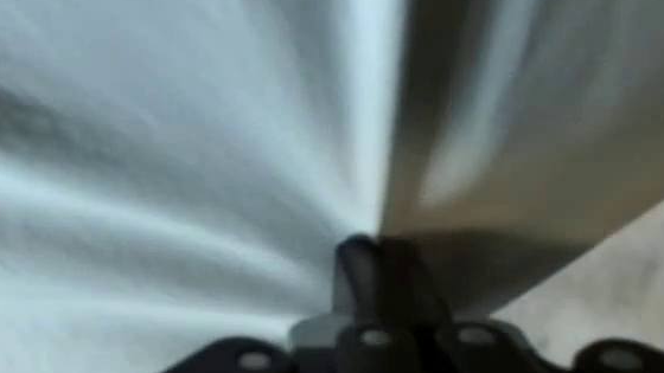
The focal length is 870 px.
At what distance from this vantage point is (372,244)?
0.168 metres

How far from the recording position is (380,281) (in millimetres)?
153

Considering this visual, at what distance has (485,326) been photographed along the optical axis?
13.6 centimetres

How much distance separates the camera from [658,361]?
4.98 inches

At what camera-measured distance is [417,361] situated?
127 mm

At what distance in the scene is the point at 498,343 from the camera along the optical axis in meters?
0.131

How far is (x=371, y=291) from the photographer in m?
0.149

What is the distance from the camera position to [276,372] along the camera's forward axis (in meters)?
0.119
